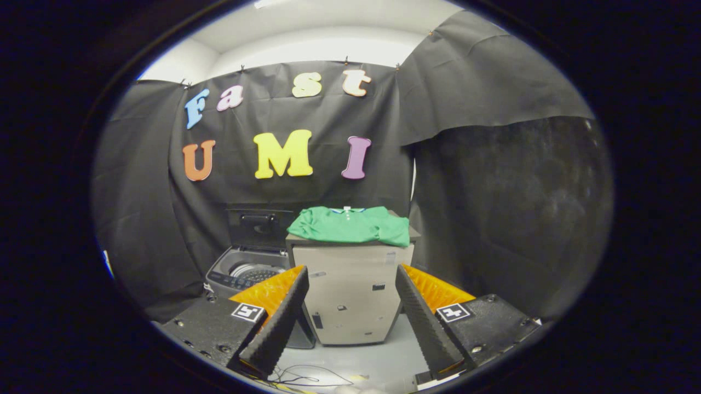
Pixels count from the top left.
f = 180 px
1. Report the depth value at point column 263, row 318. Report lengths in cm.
It's roughly 6 cm from the lens.
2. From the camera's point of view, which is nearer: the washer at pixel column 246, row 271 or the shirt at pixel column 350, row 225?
It looks like the shirt is nearer.
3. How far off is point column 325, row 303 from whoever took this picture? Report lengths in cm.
Looks like 51 cm.
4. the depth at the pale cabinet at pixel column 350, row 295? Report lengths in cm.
Looks like 51 cm.
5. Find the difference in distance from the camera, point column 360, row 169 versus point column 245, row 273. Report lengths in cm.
42 cm farther.
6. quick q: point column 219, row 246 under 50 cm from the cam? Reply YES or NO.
NO
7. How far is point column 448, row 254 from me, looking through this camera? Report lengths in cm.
It's roughly 74 cm from the lens.
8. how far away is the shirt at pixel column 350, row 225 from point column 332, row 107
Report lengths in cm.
That's roughly 85 cm.
